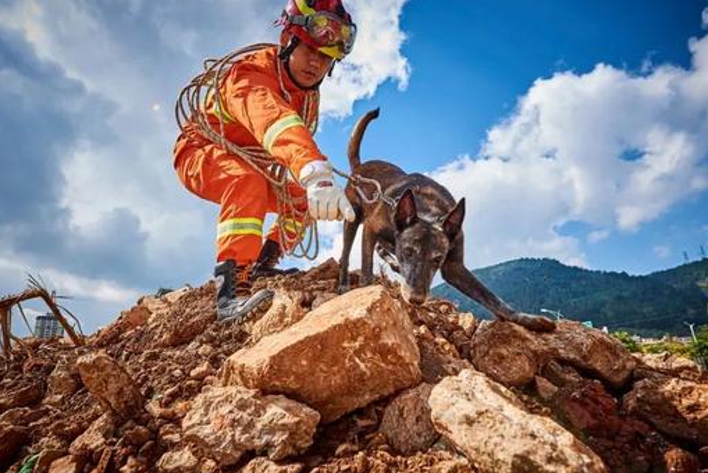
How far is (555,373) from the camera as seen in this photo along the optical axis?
2813 millimetres

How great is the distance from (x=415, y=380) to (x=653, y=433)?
1605 mm

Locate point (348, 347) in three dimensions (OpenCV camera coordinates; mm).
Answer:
(-31, 633, 2131)

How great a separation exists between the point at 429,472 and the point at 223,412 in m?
1.09

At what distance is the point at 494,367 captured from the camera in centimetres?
278

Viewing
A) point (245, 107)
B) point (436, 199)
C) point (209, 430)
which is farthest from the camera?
point (436, 199)

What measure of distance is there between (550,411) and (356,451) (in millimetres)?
1460

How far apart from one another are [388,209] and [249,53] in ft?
7.73

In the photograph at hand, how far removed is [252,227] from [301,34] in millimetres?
2185

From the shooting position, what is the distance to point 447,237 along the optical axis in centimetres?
401

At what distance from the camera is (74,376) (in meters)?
3.17

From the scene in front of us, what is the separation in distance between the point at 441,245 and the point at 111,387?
3013 mm

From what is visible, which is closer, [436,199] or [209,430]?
[209,430]

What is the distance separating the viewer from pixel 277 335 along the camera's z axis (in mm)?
2434

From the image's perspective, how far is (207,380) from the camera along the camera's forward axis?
2641 millimetres

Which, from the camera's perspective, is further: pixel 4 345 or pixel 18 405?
pixel 4 345

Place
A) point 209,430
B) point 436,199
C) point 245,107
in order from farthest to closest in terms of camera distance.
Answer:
point 436,199, point 245,107, point 209,430

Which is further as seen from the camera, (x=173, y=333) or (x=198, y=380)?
(x=173, y=333)

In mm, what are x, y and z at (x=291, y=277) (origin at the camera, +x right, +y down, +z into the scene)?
(-809, 527, 4829)

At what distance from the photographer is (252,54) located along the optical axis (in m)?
4.11

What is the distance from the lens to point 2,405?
300 cm

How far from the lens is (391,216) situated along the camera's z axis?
14.3ft

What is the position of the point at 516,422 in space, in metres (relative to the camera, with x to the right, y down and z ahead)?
(0.71, 0.81, 1.61)
